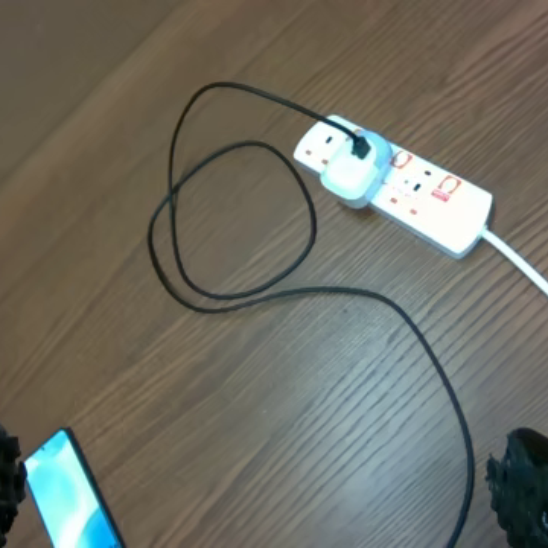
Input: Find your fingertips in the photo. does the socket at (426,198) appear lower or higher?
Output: In the photo, the socket at (426,198) appears higher than the fingertips.
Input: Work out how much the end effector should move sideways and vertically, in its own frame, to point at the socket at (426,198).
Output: Go 0.150 m right and 0.058 m down.
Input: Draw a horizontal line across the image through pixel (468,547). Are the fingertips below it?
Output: No.
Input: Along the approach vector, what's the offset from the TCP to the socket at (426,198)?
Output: 0.380 m forward.
